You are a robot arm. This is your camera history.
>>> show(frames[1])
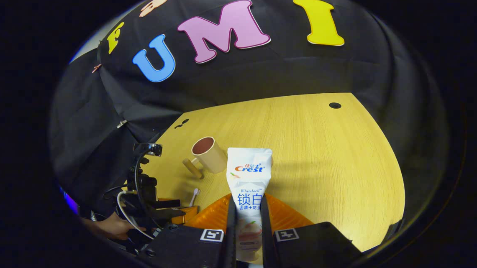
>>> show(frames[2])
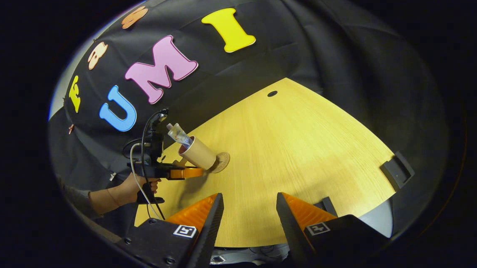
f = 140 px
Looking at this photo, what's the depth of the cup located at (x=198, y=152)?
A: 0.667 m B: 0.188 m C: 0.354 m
C
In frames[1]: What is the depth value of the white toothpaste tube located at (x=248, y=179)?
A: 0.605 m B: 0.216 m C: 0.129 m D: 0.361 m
C
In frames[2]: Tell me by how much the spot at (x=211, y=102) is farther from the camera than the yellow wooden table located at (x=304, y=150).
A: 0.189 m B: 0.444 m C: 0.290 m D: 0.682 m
B
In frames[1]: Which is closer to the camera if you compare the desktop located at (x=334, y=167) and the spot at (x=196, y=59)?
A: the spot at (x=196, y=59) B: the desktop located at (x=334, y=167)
B
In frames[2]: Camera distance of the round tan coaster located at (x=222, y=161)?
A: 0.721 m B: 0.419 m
B
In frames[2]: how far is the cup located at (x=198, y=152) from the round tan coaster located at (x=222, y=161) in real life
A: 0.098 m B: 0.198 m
A
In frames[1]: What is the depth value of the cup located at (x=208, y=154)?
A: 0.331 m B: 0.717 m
A
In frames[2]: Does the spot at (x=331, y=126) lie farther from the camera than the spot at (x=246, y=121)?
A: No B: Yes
A
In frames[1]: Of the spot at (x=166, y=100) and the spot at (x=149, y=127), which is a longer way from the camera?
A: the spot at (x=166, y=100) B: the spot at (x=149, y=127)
B
